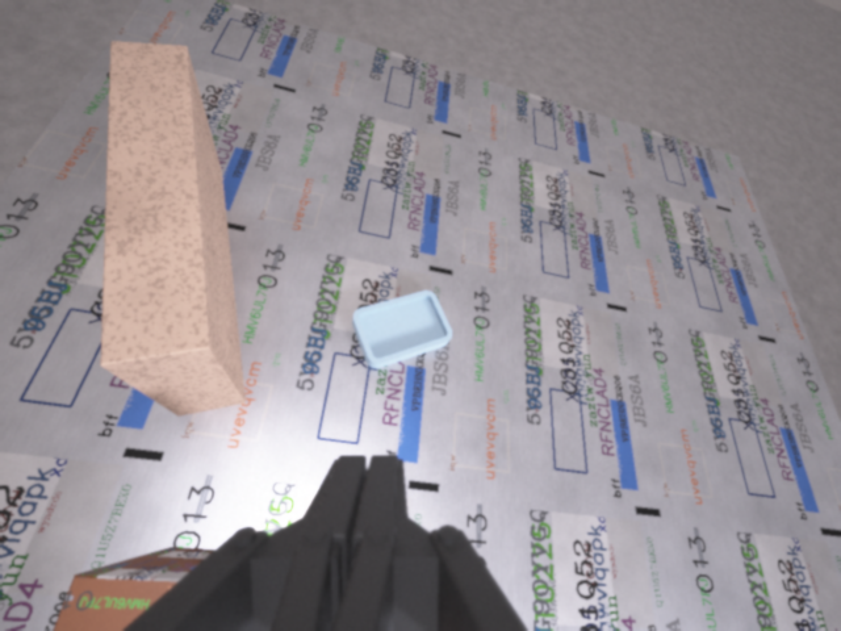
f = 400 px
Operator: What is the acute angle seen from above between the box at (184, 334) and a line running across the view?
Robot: 74°
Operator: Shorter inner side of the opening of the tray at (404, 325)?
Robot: 4.5 centimetres
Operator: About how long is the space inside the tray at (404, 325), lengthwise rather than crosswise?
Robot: 7.3 centimetres
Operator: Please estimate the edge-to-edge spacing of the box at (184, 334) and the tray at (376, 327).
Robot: 9.5 centimetres
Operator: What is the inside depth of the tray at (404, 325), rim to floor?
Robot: 0.8 centimetres
